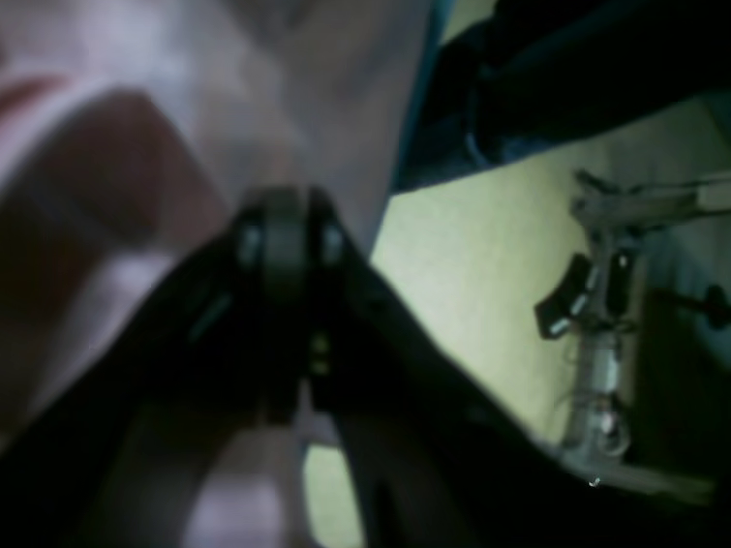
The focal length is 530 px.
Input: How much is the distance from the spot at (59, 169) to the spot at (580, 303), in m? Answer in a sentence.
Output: In the real scene, the spot at (59, 169) and the spot at (580, 303) are separated by 1.92 m, point to point.
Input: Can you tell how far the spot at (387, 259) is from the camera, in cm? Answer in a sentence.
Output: Seen from the camera, the spot at (387, 259) lies at a depth of 132 cm.
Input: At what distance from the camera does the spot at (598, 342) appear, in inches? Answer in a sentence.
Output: The distance from the camera to the spot at (598, 342) is 73 in.
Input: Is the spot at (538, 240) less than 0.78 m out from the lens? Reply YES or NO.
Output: NO
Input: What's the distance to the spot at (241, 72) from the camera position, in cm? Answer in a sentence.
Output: The z-distance from the camera to the spot at (241, 72) is 13 cm.
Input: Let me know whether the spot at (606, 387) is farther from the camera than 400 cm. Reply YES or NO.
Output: NO
